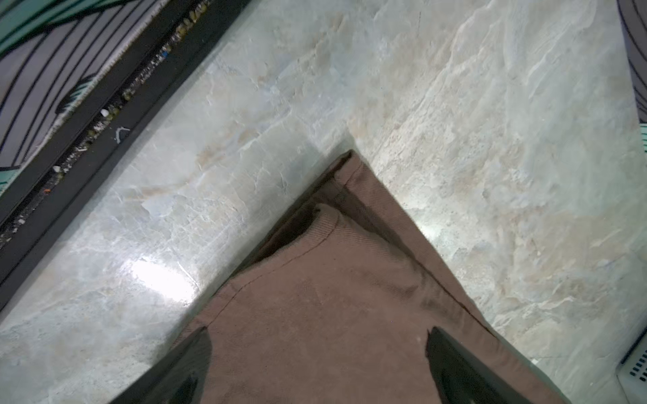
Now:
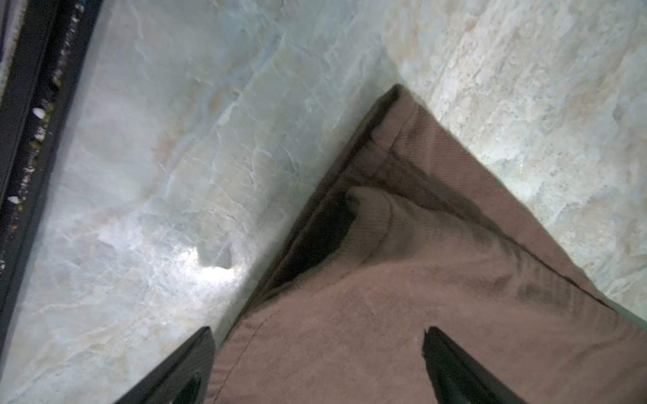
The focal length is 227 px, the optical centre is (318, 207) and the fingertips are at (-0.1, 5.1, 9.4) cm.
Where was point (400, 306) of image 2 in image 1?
[341, 301]
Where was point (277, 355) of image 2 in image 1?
[244, 323]
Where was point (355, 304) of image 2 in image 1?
[309, 292]
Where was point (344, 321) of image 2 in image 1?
[299, 305]
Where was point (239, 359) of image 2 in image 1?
[218, 315]
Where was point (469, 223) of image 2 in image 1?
[391, 244]
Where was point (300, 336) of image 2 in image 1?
[264, 311]
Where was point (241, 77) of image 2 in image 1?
[262, 126]
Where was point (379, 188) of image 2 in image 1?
[335, 208]
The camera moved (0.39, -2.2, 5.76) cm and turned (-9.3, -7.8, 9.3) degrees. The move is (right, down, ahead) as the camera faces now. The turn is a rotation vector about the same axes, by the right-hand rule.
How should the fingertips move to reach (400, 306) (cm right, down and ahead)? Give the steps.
In image 1: (341, 301)
Lens distortion: small
With the camera's turn undone = (341, 301) rotated by (9.3, 7.8, -9.3) degrees = (383, 255)
Disparity in y = 255 - 306 = -51 px
Pixels from centre = 255 - 207 = 48 px
Depth = (focal length · move down - pixels from centre · move ahead) / disparity = (227 · (-2.2) - 48 · 5.76) / (-51) = (-499.4 - 276.48) / (-51) = -775.88 / (-51) = 15.2 cm
Right of the camera ≈ 5.5 cm
Down from the camera ≈ 6.2 cm
From the fingertips = (right, down, depth) - fingertips = (5.5, 6.2, 15.2) - (-0.1, 5.1, 9.4) = (5.6, 1.1, 5.8) cm
Would the fingertips close on that exact spot? no
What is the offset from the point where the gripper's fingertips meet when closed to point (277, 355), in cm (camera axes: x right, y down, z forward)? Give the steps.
In image 1: (244, 323)
Lens distortion: small
With the camera's turn undone = (244, 323) rotated by (9.3, 7.8, -9.3) degrees = (295, 284)
Disparity in y = 284 - 355 = -71 px
Pixels from centre = 284 - 207 = 77 px
Depth = (focal length · move down - pixels from centre · move ahead) / disparity = (227 · (-2.2) - 77 · 5.76) / (-71) = (-499.4 - 443.52) / (-71) = -942.92 / (-71) = 13.3 cm
Right of the camera ≈ -2.4 cm
Down from the camera ≈ 8.1 cm
From the fingertips = (right, down, depth) - fingertips = (-2.4, 8.1, 13.3) - (-0.1, 5.1, 9.4) = (-2.3, 3.0, 3.9) cm
Would the fingertips close on that exact spot? no
